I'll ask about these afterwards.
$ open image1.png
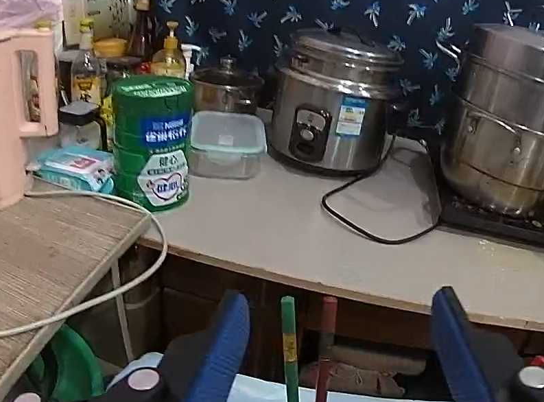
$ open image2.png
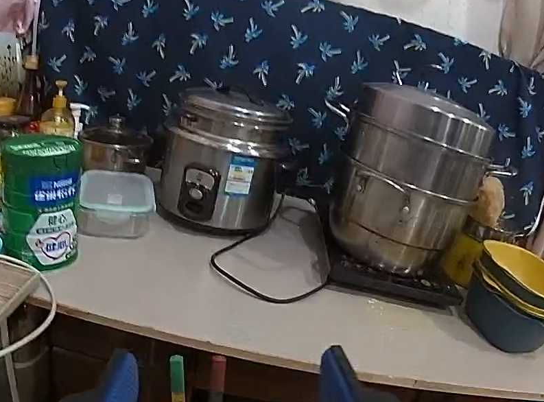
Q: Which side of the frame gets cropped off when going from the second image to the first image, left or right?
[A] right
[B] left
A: [A]
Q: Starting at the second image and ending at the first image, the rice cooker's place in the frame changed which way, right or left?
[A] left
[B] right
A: [B]
